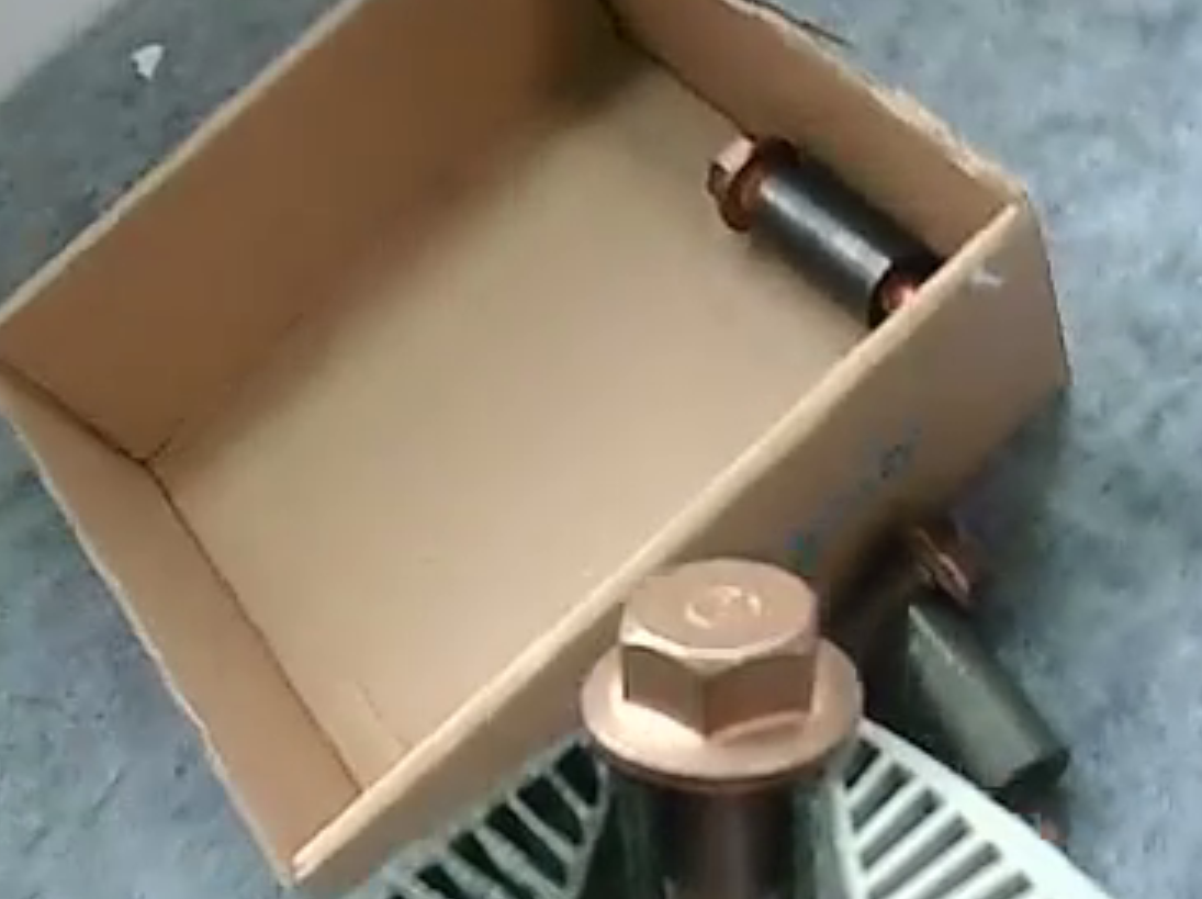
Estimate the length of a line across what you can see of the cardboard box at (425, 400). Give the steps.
True span ≈ 15.9 cm
Opposite edges: (129, 618), (861, 80)
Span in the image = sqrt((861 - 129)^2 + (618 - 80)^2) = 908 px
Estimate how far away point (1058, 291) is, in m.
0.28
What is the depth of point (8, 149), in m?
0.42
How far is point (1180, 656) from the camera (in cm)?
24.9
